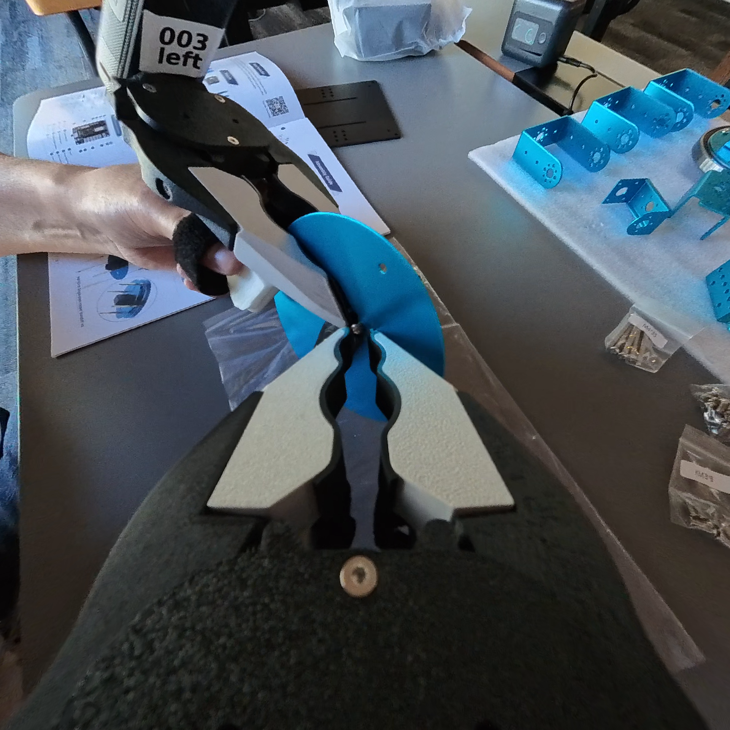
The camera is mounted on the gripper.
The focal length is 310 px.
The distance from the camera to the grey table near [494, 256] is 0.266 m.
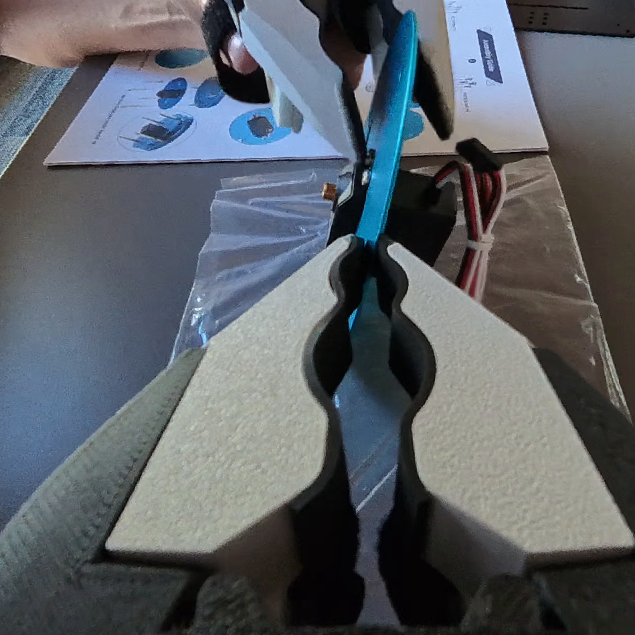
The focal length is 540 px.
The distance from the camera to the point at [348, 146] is 0.171 m.
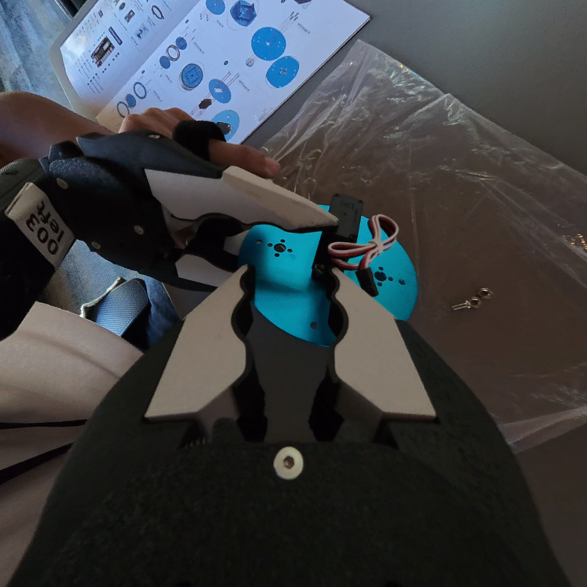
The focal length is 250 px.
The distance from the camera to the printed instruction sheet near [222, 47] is 0.280 m.
